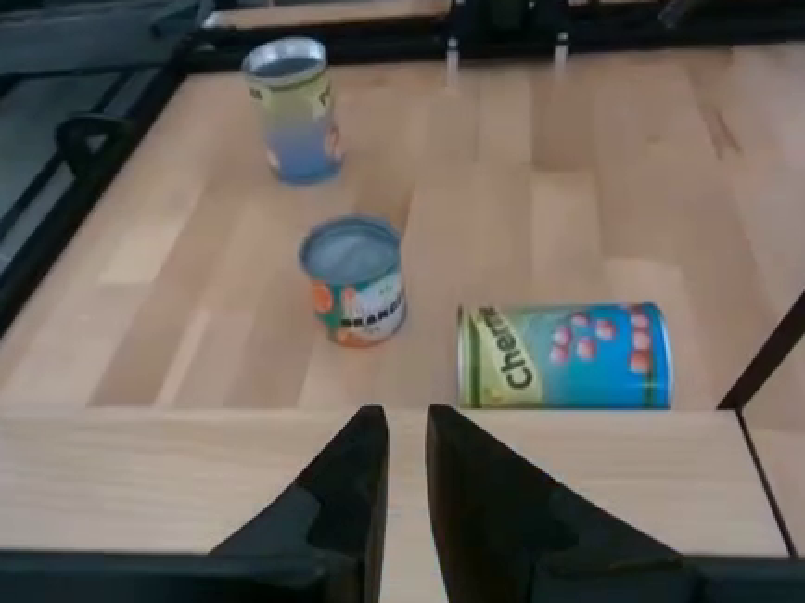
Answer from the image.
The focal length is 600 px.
Relative to the gripper's current aim, how far over and up or down is the blue-and-yellow can at (x=286, y=65)?
A: 2.3 inches to the left, 3.4 inches up
B: 2.3 inches to the right, 3.4 inches down
C: 2.3 inches to the left, 3.4 inches down
D: 2.3 inches to the right, 3.4 inches up
A
How far must I push the gripper forward so the fingertips line up with the blue-and-yellow can at (x=286, y=65)?
A: 16.3 inches
B: 8.2 inches
A
